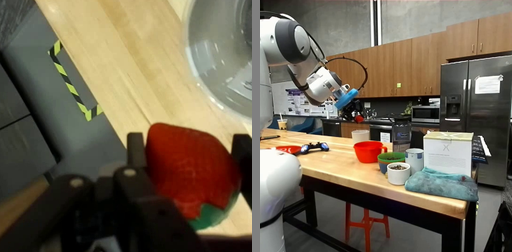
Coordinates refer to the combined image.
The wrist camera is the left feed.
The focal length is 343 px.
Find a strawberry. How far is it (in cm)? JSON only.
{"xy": [189, 172], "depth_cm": 14.2}
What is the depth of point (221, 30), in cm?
22.7
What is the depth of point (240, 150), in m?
0.158
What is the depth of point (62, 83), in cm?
229.5
